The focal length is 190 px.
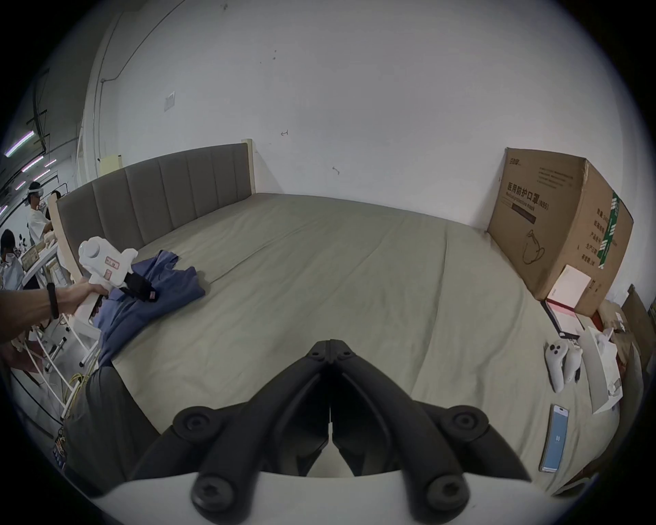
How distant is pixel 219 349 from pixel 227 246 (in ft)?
1.26

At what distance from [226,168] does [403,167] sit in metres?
0.97

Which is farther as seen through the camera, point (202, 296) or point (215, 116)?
point (215, 116)

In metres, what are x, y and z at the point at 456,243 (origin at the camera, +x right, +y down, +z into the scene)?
(0.507, -0.078, 0.659)

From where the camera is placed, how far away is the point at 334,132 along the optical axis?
2.943 feet

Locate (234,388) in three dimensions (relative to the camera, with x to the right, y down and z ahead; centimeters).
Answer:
(-13.7, 18.4, 22.4)

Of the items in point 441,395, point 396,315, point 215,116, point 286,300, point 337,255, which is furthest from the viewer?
point 215,116

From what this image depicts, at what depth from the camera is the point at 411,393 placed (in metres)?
0.23

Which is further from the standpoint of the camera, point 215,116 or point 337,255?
point 215,116

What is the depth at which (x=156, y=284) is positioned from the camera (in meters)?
0.35

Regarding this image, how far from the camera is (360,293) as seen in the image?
412mm

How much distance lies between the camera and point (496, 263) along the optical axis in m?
0.55

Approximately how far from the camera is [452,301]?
1.279 feet

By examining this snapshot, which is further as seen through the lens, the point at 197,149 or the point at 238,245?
the point at 197,149

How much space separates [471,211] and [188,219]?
1.47 meters

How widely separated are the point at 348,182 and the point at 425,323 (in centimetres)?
89.3

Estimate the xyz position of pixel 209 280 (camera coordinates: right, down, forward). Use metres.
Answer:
(-0.297, 0.043, 0.427)

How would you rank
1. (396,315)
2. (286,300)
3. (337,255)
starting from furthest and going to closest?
(337,255) > (286,300) > (396,315)

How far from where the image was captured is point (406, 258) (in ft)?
1.77

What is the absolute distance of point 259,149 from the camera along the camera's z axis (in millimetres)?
1074

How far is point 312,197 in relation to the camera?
1.09 metres

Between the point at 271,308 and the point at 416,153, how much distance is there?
3.179 ft

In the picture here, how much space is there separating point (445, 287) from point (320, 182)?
0.90 m
